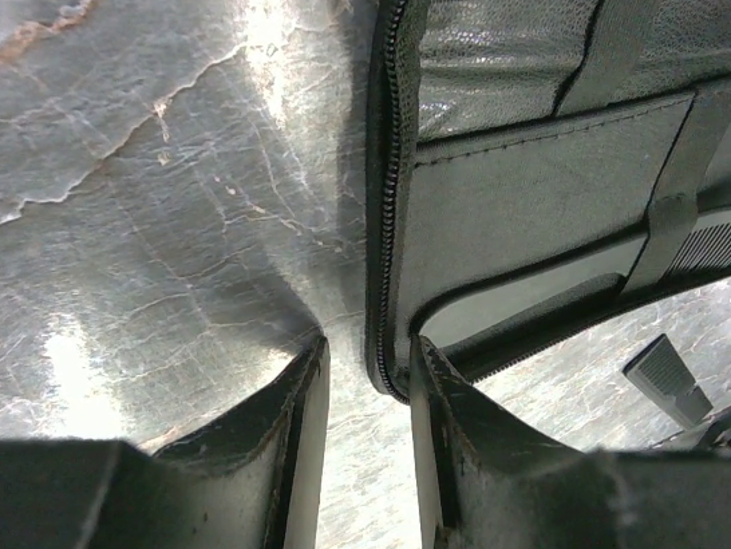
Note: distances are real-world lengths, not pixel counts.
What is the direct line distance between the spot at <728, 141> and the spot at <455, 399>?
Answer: 0.140 m.
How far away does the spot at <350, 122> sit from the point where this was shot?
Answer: 0.113 m.
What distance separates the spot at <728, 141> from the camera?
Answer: 0.166 m.
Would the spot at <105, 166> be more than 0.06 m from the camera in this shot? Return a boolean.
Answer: True
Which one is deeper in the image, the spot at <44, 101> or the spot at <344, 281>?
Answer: The spot at <344, 281>.
